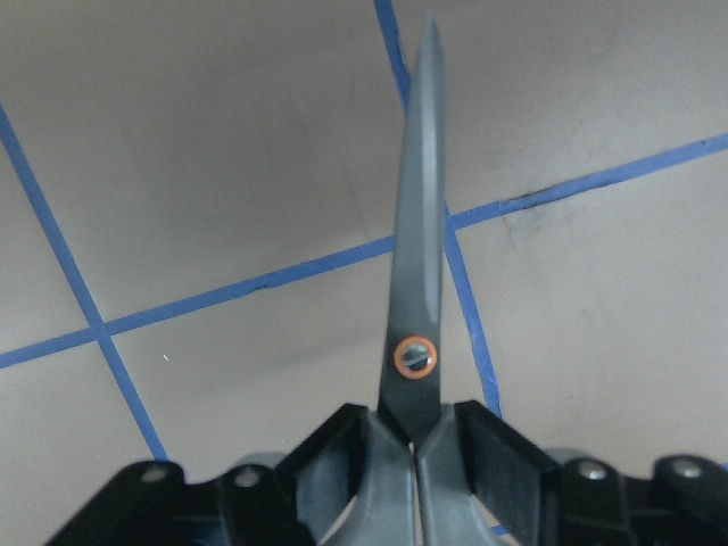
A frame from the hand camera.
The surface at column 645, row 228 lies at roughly 35.0 cm from the camera.
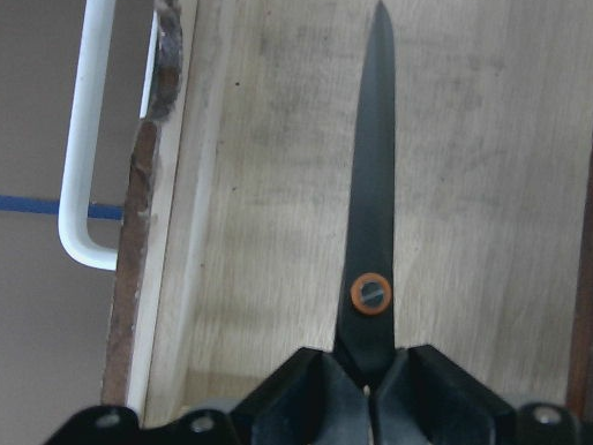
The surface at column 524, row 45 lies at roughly 25.4 cm from the camera.
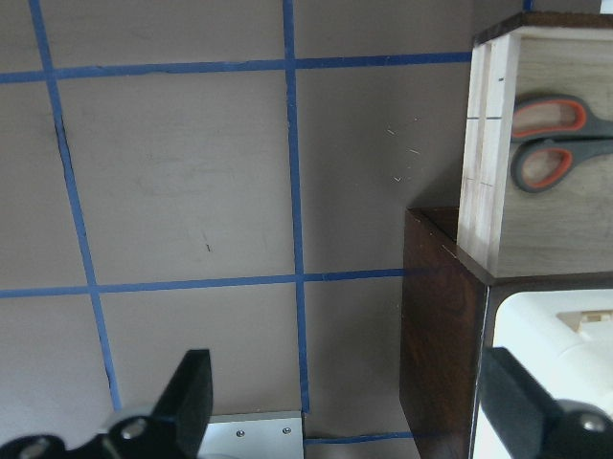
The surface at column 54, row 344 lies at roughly 53.2 cm from the camera.
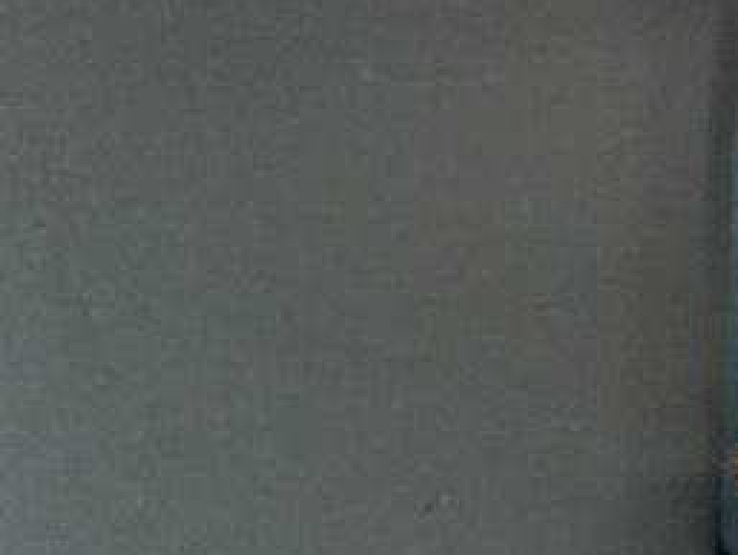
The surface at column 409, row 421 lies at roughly 20.1 cm from the camera.
